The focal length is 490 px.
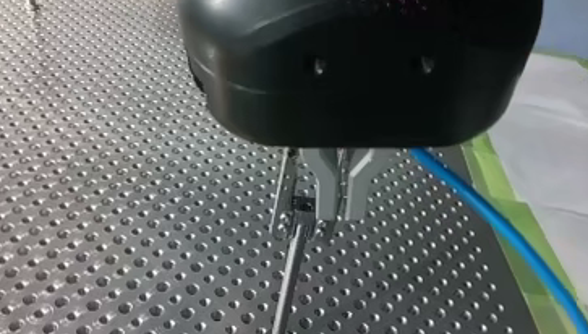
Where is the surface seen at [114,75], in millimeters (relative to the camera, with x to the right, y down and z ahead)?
(-202, -103, 566)

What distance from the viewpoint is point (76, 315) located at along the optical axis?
316mm

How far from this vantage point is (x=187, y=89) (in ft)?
1.850

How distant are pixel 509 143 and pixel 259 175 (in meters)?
0.316

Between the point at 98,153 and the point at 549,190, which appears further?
the point at 549,190

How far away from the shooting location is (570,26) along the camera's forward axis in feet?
3.058

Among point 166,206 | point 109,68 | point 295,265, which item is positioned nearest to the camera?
point 295,265

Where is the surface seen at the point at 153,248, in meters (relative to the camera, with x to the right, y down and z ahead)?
(-0.105, 0.061, 0.368)

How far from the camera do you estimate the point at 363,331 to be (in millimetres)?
340

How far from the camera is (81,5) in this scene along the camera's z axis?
27.69 inches

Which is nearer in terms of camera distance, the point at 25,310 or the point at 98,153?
the point at 25,310

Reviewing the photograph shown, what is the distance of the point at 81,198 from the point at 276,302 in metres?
0.183

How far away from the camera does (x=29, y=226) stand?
1.209 feet

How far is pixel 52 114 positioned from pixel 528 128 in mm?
554

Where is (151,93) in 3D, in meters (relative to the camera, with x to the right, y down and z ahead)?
(-0.156, -0.080, 0.546)

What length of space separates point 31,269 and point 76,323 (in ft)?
0.189

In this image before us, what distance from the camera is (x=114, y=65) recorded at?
0.583 metres

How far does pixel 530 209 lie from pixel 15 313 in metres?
0.442

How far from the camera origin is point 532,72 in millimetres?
789

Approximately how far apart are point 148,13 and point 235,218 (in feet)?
1.409

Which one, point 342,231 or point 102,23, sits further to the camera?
point 102,23

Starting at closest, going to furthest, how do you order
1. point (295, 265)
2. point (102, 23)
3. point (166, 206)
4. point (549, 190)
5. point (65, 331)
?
point (295, 265) < point (65, 331) < point (166, 206) < point (549, 190) < point (102, 23)

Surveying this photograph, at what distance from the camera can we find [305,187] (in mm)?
452
